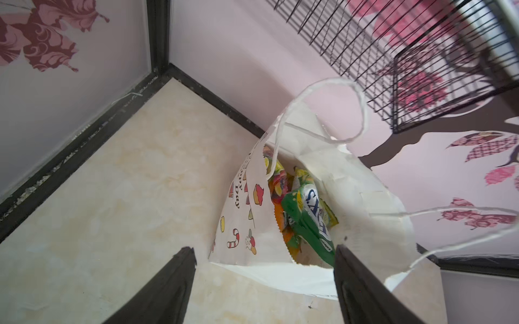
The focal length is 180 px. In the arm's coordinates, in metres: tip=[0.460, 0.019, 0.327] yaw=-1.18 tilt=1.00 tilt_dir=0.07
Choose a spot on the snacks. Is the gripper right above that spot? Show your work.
Snacks: pixel (306, 213)
Where the gripper would land: (187, 253)
Error right in the picture ~ 0.141 m
Error up in the picture ~ 0.051 m
Picture right, in the arm's axes = (cos(yaw), sin(yaw)) = (cos(-1.18), sin(-1.18)) = (0.381, -0.925)
Picture up, in the arm's axes = (-sin(yaw), cos(yaw)) = (0.925, 0.381)
Move = error right * picture right + error up * picture up = 0.141 * (0.381, -0.925) + 0.051 * (0.925, 0.381) = (0.101, -0.111) m
Goal = tip + move = (0.460, 0.019) + (0.101, -0.111) = (0.561, -0.092) m
Length of the move = sqrt(0.101**2 + (-0.111)**2) = 0.150 m
Lined up (within 0.02 m)? 0.150 >= 0.02, so no
